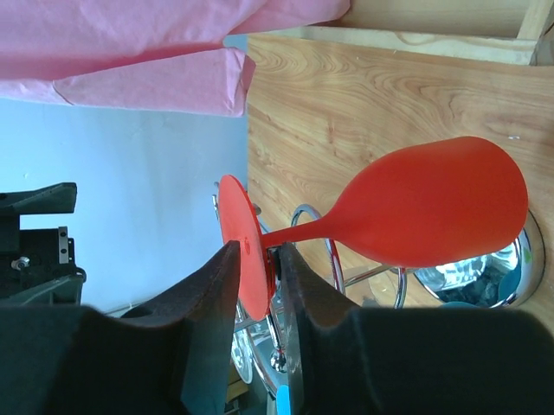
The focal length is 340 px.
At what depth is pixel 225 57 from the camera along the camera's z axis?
352 mm

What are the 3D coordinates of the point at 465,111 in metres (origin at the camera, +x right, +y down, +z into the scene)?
(0.185, -0.091, 0.324)

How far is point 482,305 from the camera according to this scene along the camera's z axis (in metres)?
0.328

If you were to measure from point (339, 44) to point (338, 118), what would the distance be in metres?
0.099

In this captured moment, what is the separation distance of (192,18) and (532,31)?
0.286 metres

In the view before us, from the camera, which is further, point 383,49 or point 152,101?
point 383,49

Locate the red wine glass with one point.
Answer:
[433,212]

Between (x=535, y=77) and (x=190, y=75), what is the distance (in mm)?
310

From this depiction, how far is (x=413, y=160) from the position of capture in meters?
0.205

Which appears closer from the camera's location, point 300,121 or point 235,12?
point 235,12

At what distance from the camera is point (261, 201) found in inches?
32.04

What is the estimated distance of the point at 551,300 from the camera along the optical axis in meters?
0.287

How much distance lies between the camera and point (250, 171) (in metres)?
0.839

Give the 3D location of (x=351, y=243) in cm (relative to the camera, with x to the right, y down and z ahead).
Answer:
(4.5, 2.2, 19.6)

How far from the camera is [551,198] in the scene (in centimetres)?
27.3

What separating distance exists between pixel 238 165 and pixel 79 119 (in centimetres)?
38.8

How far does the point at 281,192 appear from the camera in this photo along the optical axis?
70.8cm
